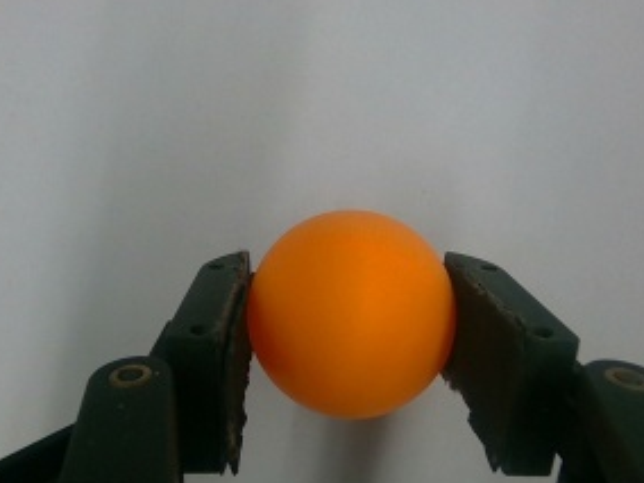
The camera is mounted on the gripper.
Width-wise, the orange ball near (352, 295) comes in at 1.4 in.
